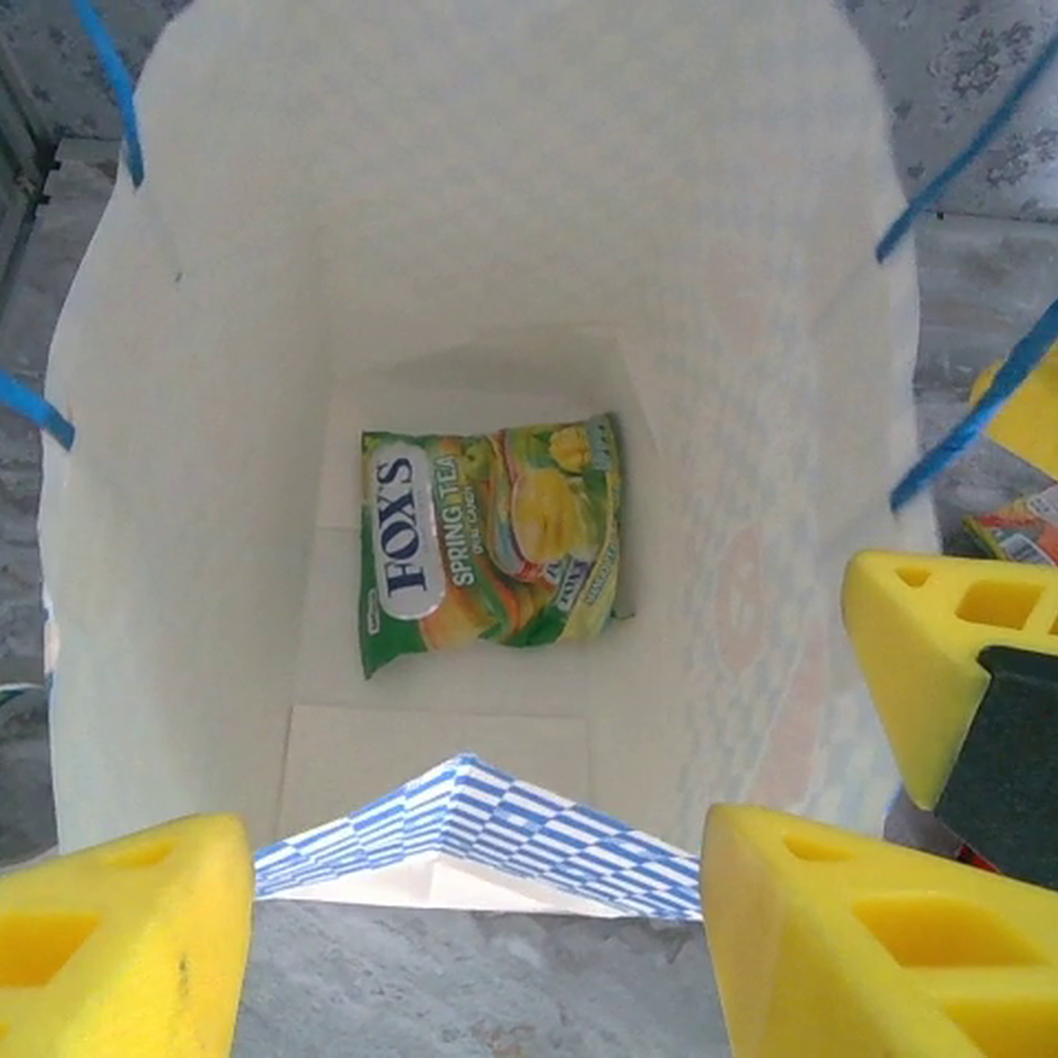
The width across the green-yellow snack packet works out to 5.1 inches.
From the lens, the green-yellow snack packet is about 17.4 inches away.
